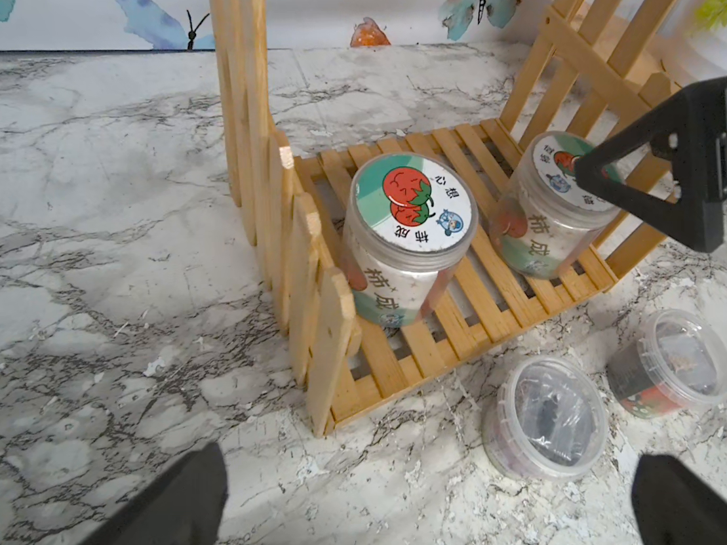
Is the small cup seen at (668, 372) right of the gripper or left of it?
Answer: right
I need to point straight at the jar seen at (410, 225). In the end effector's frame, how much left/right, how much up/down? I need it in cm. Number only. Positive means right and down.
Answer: [-1.0, 3.2]
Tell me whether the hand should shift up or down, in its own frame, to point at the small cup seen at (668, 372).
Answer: down
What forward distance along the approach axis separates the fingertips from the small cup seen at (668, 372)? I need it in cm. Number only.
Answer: 16.7
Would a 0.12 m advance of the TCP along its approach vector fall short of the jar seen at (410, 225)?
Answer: yes
